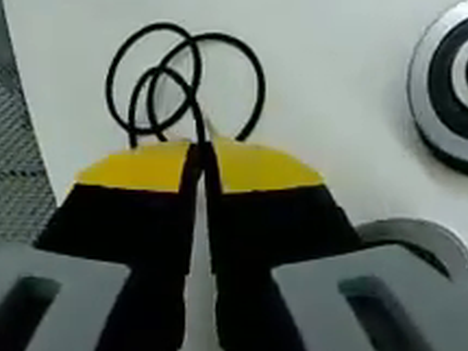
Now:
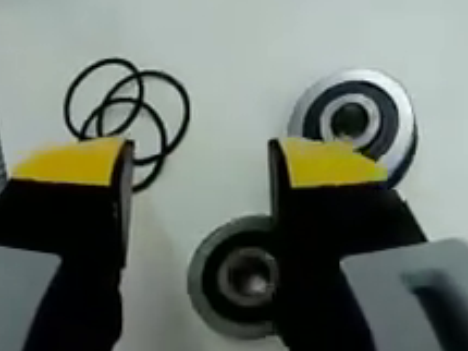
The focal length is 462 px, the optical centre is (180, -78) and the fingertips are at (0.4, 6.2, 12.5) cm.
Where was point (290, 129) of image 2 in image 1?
[411, 93]
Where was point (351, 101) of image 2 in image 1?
out of view
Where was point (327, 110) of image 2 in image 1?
[459, 56]
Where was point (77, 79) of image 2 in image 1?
[119, 52]
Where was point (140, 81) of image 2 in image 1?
[195, 48]
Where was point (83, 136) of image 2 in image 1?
[133, 126]
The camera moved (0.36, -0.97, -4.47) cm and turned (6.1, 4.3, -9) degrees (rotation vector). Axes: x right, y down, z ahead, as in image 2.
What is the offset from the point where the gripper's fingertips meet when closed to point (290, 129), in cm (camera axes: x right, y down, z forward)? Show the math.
In image 1: (411, 93)
Lens distortion: too large to triangulate
Estimated depth ~ 13.8 cm
Right of the camera ~ 3.6 cm
Down from the camera ~ 6.8 cm
From the fingertips = (right, down, depth) - fingertips = (3.6, 6.8, 13.8) - (0.4, 6.2, 12.5) = (3.2, 0.6, 1.3) cm
Between the fingers? maybe
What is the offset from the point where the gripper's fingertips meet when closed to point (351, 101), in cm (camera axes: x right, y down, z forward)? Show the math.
In image 1: out of view, so can't triangulate
Estimated depth ~ 13.3 cm
Right of the camera ~ 5.5 cm
Down from the camera ~ 5.7 cm
From the fingertips = (right, down, depth) - fingertips = (5.5, 5.7, 13.3) - (0.4, 6.2, 12.5) = (5.1, -0.5, 0.8) cm
Between the fingers? no
